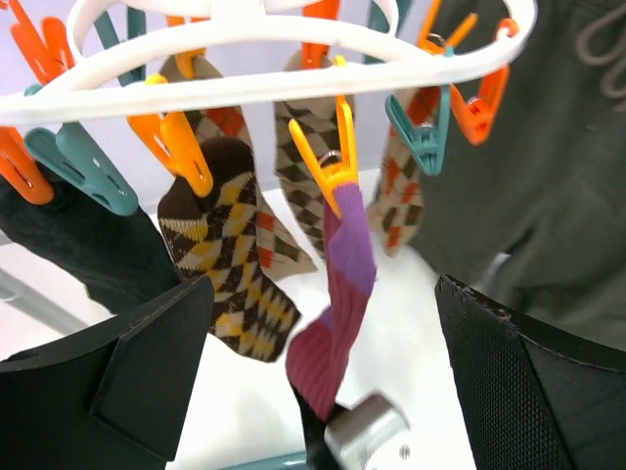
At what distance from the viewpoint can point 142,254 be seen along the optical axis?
0.924 ft

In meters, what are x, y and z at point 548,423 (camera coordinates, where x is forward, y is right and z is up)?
(0.074, 0.045, -0.037)

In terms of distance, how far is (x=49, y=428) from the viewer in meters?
0.064

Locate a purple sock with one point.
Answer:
[342, 274]

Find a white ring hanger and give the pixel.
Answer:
(293, 83)

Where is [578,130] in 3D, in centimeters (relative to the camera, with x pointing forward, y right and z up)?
(32.9, 22.7, 9.1)

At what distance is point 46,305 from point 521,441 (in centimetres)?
47.2

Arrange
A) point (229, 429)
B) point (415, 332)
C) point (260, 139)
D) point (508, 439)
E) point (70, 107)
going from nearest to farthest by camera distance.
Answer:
point (508, 439), point (70, 107), point (229, 429), point (415, 332), point (260, 139)

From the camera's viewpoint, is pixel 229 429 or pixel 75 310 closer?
pixel 229 429

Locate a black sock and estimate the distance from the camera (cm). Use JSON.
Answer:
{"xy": [88, 245], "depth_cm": 25.2}

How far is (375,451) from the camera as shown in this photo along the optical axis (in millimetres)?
192

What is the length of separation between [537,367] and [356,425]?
5.89 inches

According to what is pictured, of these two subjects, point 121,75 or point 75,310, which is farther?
point 75,310

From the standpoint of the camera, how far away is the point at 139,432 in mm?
93

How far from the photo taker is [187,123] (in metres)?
0.181

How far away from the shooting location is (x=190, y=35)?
0.574 feet

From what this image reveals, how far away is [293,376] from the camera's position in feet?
1.074

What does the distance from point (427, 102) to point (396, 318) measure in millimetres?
462

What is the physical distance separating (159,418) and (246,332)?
23.9 cm

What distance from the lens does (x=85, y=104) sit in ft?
0.500

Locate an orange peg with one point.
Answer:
[340,177]
